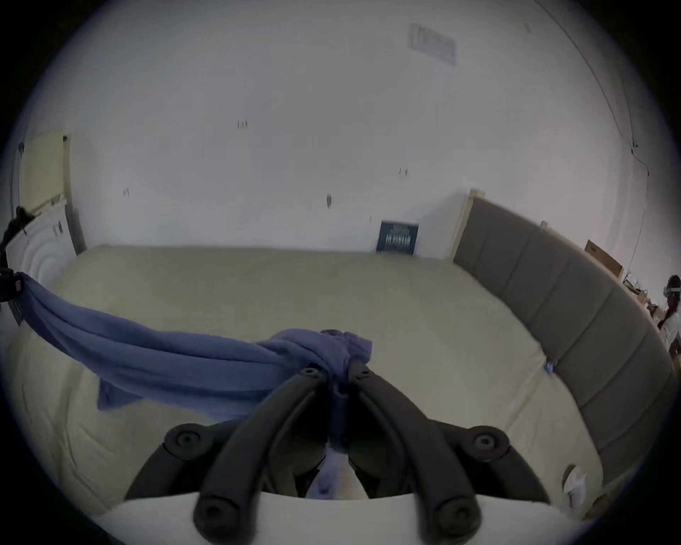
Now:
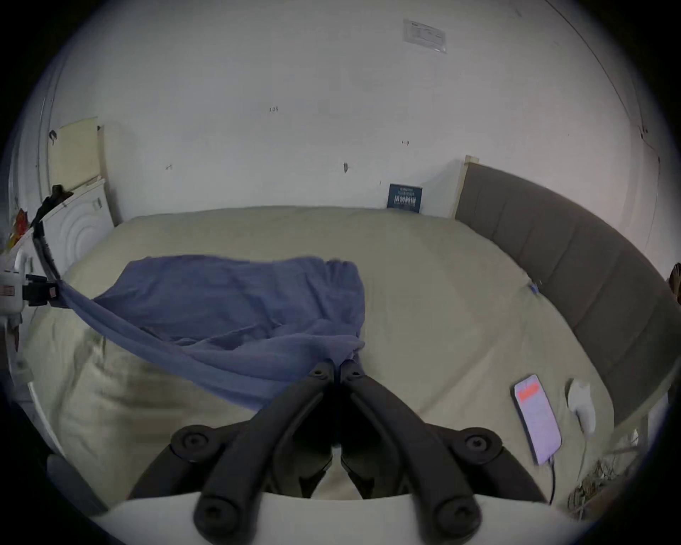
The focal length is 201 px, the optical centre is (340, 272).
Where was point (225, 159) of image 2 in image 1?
[186, 189]
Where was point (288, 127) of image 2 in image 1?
[259, 150]
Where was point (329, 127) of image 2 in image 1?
[310, 151]
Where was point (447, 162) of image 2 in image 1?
[449, 194]
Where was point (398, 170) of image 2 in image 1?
[392, 205]
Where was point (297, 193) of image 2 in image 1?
[271, 232]
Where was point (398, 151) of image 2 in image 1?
[394, 182]
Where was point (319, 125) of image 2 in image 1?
[298, 148]
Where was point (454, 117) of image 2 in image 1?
[461, 142]
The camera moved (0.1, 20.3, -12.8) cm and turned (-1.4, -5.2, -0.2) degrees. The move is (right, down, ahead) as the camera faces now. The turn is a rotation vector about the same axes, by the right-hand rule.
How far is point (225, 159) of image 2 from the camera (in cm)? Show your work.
Same point in image 1: (186, 189)
Lens distortion: too large to triangulate
Depth ~ 77.6 cm
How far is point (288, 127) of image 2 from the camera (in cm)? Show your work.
Same point in image 1: (259, 150)
Lens distortion: too large to triangulate
Depth ~ 72.7 cm
